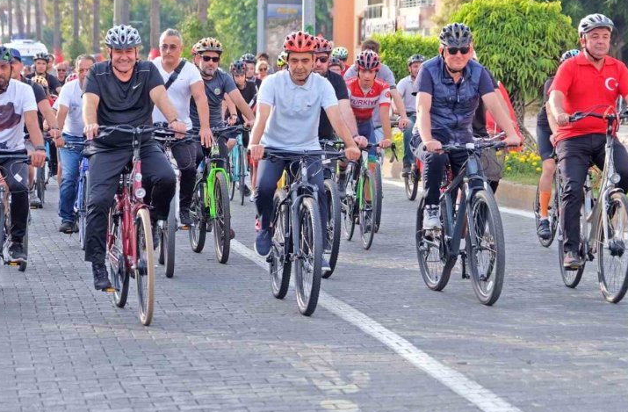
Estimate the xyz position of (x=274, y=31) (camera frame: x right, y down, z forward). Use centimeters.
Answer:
(-117, -516, 4207)

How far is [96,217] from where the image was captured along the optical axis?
355 inches

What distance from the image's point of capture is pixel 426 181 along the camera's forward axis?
9.89 metres

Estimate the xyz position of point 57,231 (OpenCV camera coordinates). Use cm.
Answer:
(-254, 25, 1408)

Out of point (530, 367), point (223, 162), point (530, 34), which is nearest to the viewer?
point (530, 367)

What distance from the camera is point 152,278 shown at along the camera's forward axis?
8311mm

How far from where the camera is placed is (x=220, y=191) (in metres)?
11.5

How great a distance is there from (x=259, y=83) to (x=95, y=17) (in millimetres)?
45304

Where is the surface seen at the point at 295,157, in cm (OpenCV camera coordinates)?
(-12, -32, 957)

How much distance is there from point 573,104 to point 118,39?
326cm

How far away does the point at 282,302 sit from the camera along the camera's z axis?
9538 mm

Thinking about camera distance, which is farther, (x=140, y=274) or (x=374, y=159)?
(x=374, y=159)

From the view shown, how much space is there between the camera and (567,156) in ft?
32.7

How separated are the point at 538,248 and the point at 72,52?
6195cm

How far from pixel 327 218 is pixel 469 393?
3.43 m

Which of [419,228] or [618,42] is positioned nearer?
[419,228]

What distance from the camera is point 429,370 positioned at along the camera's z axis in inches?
287

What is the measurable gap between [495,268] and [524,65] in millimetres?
14211

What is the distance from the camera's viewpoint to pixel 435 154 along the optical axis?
32.2 feet

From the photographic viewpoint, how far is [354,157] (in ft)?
30.0

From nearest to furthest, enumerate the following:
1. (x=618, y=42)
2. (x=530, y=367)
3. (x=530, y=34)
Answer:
(x=530, y=367), (x=530, y=34), (x=618, y=42)

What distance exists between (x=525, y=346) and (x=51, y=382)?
8.71 ft

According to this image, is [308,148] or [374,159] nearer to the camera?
[308,148]
